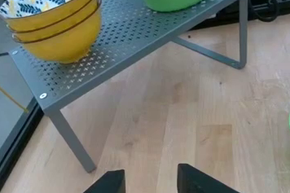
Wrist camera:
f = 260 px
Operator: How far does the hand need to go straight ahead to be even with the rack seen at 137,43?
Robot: 24.6 cm
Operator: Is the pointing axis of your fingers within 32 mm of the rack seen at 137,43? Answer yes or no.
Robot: No
